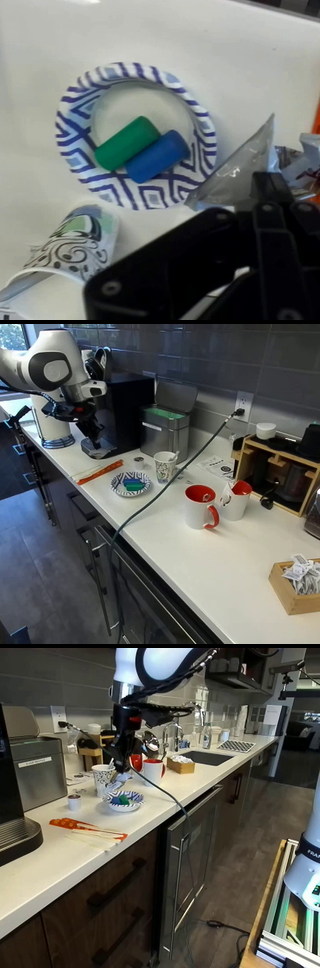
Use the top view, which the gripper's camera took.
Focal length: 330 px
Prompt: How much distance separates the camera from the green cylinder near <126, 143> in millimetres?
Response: The green cylinder near <126, 143> sits about 311 millimeters away.

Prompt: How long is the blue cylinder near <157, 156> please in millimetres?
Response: I'd say 67 millimeters.

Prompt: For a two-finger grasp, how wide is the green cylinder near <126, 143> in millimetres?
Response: I'd say 28 millimeters.

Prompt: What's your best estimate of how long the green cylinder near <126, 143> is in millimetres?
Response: I'd say 67 millimeters.

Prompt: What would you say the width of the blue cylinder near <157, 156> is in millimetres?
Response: Looks like 29 millimeters.

